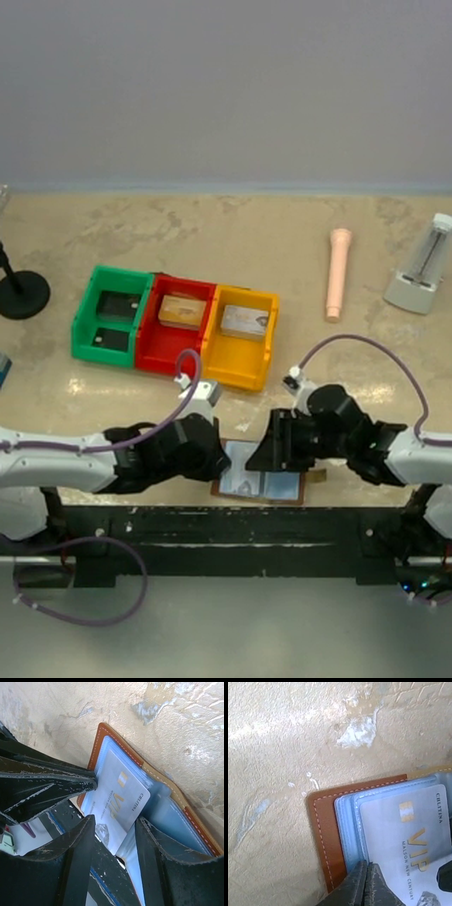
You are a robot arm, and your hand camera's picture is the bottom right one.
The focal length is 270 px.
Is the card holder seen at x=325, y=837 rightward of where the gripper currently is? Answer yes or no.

no

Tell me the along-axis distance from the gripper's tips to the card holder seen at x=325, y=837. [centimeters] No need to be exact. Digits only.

1

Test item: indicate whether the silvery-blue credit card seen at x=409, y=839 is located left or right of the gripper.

right

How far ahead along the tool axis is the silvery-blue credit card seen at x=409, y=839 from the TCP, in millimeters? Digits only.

16

